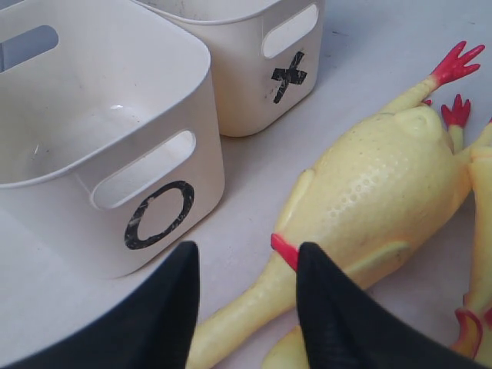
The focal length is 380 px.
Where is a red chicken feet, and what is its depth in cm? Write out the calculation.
Position in the image: (451, 69)
Opposite edges: (448, 53), (469, 73)
Apparent size = √((469 − 448)² + (73 − 53)²) = 29 px
Physical size ≈ 2.3 cm
Depth = focal length × physical size / apparent size = 380 × 2.3 / 29 = 30.1 cm
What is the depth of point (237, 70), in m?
0.343
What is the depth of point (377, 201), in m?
0.216
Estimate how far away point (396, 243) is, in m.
0.222
